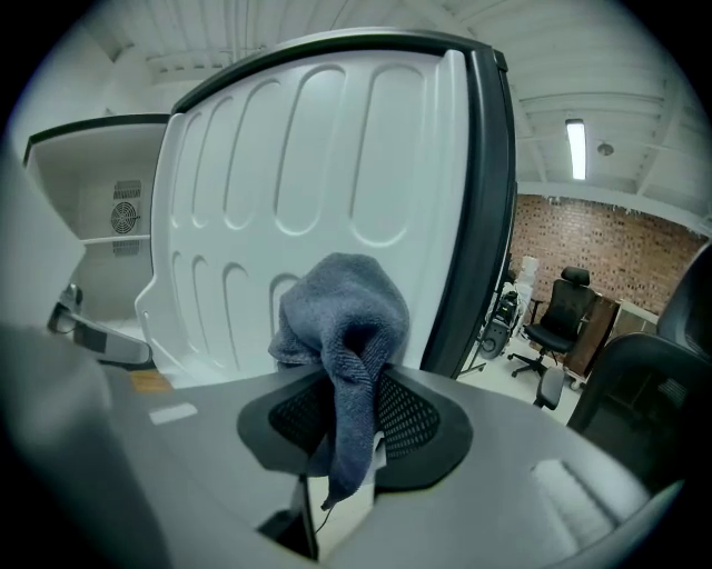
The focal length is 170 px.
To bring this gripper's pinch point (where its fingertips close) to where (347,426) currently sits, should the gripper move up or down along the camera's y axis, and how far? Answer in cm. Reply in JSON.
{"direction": "down", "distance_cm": 3.3}

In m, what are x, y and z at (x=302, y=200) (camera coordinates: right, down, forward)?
(-0.043, -0.058, 0.110)

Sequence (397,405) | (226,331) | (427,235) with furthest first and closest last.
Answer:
1. (226,331)
2. (427,235)
3. (397,405)

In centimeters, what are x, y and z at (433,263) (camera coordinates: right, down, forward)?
(4.4, -1.0, 9.8)

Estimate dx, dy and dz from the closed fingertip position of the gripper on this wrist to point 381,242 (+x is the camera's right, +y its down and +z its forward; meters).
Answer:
(0.019, -0.078, 0.001)

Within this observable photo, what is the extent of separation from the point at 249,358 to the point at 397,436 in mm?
168

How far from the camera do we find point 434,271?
98 millimetres

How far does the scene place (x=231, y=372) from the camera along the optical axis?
17.2 cm

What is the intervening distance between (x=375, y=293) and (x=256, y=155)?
148 millimetres

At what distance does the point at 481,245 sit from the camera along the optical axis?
0.08 metres

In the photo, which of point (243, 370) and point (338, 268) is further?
point (243, 370)

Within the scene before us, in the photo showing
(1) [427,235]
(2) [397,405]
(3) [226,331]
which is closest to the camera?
(2) [397,405]

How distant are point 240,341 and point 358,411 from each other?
0.492 ft

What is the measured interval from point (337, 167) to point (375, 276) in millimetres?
79

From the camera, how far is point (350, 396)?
0.261ft

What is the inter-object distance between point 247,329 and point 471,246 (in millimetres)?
201

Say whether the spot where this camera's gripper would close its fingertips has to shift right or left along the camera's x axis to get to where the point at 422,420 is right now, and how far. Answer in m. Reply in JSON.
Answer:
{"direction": "right", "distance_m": 0.033}

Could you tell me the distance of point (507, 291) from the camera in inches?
66.03

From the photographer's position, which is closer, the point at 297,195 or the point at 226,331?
the point at 297,195

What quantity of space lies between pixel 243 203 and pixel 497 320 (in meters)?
2.01

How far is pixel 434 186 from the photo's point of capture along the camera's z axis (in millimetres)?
92

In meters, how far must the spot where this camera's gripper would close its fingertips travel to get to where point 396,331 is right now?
0.04

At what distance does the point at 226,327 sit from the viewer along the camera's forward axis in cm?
15.4

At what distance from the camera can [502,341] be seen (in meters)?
1.41

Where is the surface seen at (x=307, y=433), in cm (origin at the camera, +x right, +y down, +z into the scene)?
(-3.0, 8.5, 7.1)

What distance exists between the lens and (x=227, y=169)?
11.4 centimetres
